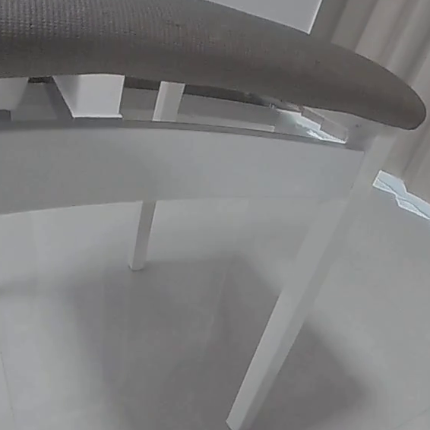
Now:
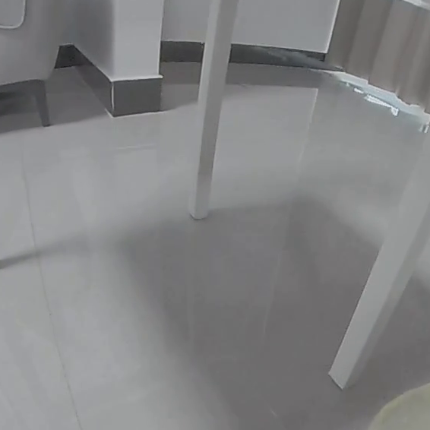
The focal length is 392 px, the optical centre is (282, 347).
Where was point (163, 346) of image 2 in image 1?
[94, 387]
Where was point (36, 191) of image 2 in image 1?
out of view
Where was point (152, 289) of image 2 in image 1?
[88, 336]
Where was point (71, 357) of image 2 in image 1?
[18, 392]
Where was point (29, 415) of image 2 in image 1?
out of view
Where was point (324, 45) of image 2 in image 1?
hidden
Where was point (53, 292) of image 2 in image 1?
[5, 330]
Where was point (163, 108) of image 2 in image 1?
hidden
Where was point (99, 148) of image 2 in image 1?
hidden
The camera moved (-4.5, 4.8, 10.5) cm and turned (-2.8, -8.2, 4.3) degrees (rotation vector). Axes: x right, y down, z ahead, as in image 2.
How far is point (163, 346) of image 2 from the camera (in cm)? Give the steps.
In image 1: (94, 387)
Lens distortion: too large to triangulate
Depth by eye ≈ 42.7 cm
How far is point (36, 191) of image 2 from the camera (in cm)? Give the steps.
In image 1: out of view, so can't triangulate
Depth by eye ≈ 59.3 cm
